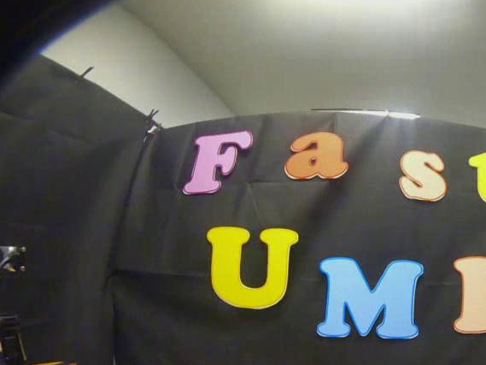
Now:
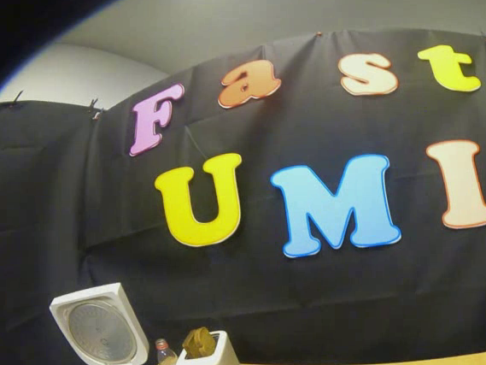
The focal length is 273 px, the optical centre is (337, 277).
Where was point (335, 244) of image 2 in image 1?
[362, 332]
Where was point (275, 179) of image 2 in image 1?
[324, 265]
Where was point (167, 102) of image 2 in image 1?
[233, 148]
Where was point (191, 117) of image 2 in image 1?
[255, 175]
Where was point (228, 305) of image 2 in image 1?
[253, 363]
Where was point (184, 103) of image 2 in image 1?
[249, 155]
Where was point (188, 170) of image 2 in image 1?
[244, 233]
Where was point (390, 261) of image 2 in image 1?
[404, 352]
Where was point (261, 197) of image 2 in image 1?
[307, 277]
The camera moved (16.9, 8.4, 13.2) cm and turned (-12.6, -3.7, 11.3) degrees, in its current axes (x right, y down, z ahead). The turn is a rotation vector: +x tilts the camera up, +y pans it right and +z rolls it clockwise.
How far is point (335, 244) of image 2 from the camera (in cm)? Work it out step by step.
Same point in image 1: (362, 332)
Lens distortion: too large to triangulate
Estimated depth ≈ 77.3 cm
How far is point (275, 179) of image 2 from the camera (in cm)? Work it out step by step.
Same point in image 1: (324, 265)
Lens distortion: too large to triangulate
Estimated depth ≈ 73.6 cm
